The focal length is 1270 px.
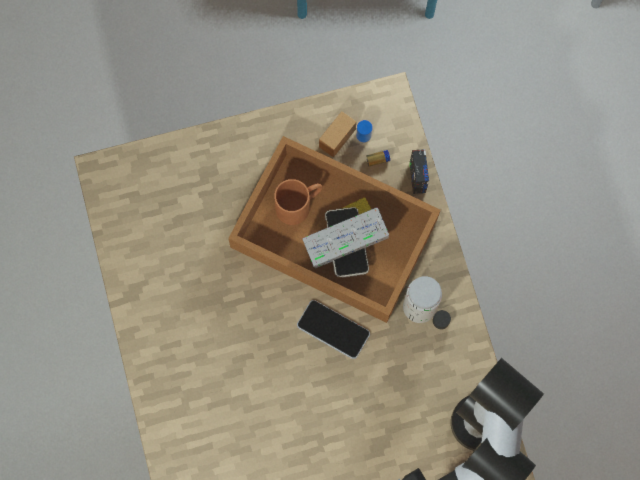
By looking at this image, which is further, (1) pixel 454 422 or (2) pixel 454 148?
(2) pixel 454 148

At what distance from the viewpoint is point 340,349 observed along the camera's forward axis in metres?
2.718

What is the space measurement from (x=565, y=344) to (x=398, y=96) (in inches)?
40.07

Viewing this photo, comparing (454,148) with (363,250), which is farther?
(454,148)

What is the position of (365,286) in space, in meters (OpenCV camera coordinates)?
(0.099, 0.101, 2.762)

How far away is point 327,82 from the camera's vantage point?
3.730 m

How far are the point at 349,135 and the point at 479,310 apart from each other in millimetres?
485

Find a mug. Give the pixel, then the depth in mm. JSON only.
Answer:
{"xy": [294, 200], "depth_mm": 2810}

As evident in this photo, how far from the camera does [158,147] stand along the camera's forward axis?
284.8 cm

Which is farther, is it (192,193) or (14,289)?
(14,289)

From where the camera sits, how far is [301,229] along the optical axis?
279.6 cm

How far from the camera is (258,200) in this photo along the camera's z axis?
2770 mm

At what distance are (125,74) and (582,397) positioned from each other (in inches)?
63.10

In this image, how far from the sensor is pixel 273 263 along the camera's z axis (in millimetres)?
2731

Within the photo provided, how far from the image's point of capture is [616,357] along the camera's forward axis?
351.3 centimetres

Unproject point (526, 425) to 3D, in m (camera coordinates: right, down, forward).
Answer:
(0.562, 0.505, 3.461)

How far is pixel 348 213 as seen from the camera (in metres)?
2.766

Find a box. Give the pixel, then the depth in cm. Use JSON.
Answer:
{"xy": [346, 237], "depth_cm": 267.0}

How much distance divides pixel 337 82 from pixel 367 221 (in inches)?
44.94
